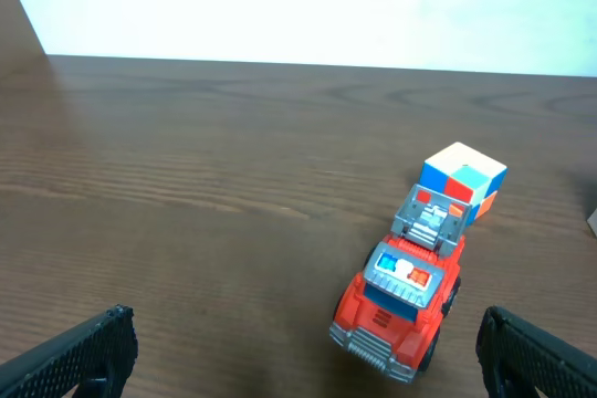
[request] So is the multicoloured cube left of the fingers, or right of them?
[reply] Right.
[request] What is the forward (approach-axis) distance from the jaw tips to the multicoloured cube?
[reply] 20.3cm.
